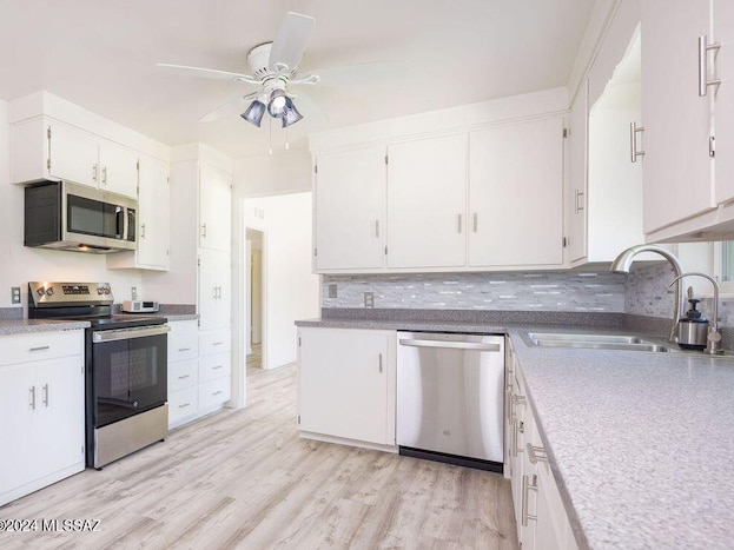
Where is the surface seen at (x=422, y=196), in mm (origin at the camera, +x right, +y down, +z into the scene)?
(401, -573, 2701)

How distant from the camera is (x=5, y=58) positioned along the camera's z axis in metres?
2.06

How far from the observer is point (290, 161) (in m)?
3.47

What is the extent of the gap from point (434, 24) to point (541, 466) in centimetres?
189

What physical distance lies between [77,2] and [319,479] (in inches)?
105

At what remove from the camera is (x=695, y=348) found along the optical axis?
1.38 m

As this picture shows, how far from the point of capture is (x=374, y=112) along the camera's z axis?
8.77 feet

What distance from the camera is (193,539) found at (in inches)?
64.5

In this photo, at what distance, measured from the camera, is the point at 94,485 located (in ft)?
6.95

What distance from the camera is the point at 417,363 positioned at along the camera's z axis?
2.43 m

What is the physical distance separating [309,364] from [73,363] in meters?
1.44

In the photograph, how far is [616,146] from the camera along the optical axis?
6.18 ft

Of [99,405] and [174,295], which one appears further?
[174,295]

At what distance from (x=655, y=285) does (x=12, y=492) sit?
356cm

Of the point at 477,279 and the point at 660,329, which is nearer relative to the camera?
the point at 660,329

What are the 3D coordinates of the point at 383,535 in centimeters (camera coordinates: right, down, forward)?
(7, 118, 169)

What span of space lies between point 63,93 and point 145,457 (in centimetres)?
246

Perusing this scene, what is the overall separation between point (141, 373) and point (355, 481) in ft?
5.52

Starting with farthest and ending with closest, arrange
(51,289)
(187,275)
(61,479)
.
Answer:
(187,275), (51,289), (61,479)

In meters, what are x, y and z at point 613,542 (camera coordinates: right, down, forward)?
(0.23, 0.24, 0.34)

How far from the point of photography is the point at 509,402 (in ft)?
6.76

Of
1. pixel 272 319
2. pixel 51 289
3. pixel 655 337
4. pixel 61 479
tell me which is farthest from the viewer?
pixel 272 319
